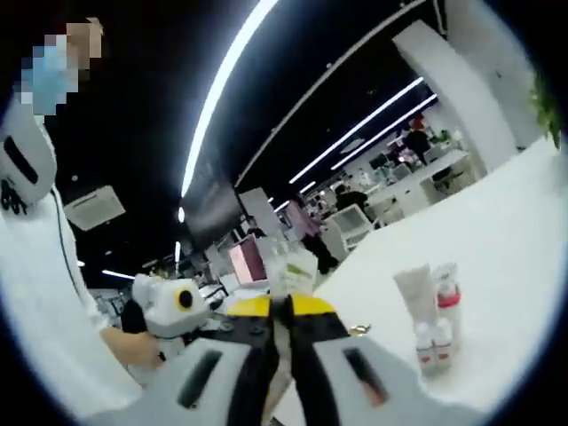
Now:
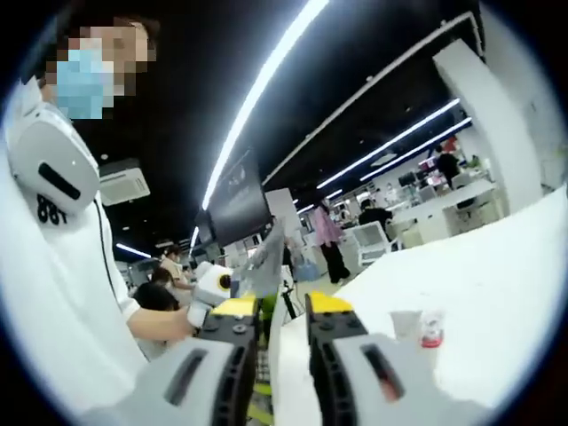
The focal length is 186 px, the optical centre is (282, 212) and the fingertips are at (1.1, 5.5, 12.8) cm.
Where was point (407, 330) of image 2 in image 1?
[419, 290]
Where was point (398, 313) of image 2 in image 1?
[403, 274]
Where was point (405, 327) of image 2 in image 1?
[415, 288]
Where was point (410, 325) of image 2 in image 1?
[421, 283]
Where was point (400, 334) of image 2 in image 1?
[410, 297]
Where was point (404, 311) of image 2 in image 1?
[410, 270]
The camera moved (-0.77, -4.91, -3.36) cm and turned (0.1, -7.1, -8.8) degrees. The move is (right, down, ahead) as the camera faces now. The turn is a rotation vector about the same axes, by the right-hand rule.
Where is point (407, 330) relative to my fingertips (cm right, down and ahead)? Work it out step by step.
Match in image 1: (419, 290)
Lens distortion: too large to triangulate
Depth ≈ 20.3 cm
Right of the camera ≈ 20.3 cm
Down from the camera ≈ 19.2 cm
From the fingertips = (right, down, depth) − fingertips = (20.3, 19.2, 20.3) − (1.1, 5.5, 12.8) = (19.2, 13.7, 7.5) cm
Would the fingertips close on that exact spot? no
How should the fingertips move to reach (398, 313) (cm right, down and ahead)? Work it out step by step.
Match in image 1: (403, 274)
Lens distortion: too large to triangulate
Depth ≈ 22.5 cm
Right of the camera ≈ 18.7 cm
Down from the camera ≈ 16.5 cm
From the fingertips = (right, down, depth) − fingertips = (18.7, 16.5, 22.5) − (1.1, 5.5, 12.8) = (17.6, 11.0, 9.7) cm
Would the fingertips close on that exact spot? no
